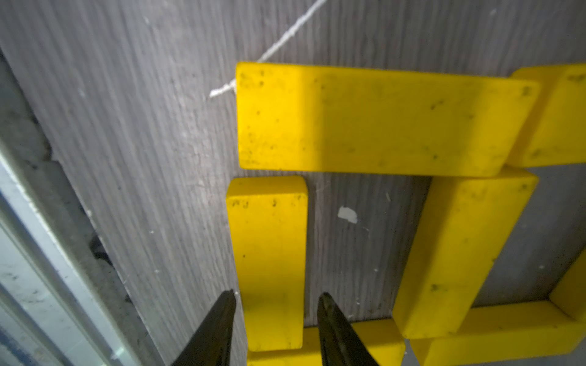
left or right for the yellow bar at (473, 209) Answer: right
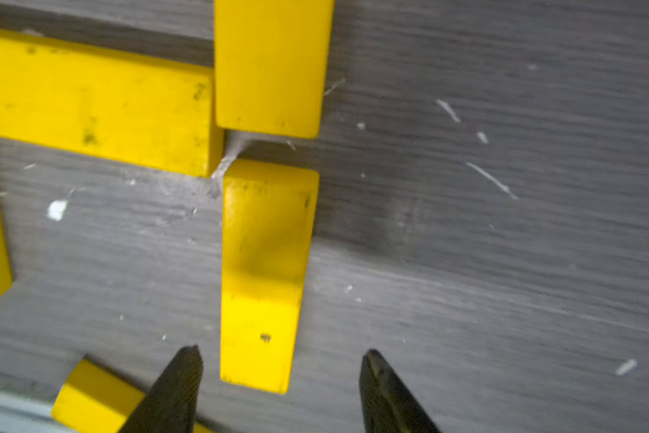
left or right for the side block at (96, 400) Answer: left
